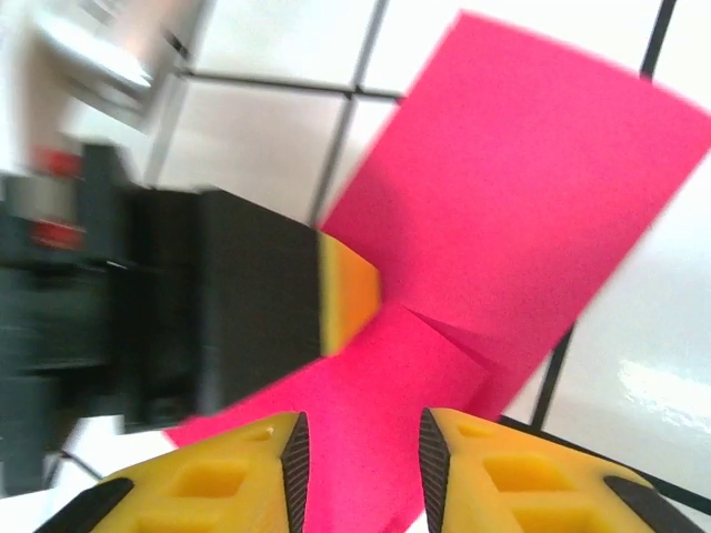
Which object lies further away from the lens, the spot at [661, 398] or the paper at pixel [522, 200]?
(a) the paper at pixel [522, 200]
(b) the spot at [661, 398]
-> a
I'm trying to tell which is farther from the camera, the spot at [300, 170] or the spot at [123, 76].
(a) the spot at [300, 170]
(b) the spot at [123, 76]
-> a
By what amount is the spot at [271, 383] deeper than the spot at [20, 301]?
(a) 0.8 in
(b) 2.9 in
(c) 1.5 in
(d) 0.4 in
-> c
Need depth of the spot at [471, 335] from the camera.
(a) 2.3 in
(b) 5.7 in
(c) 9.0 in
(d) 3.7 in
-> b
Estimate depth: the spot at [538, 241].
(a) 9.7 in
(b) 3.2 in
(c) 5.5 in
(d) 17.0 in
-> c
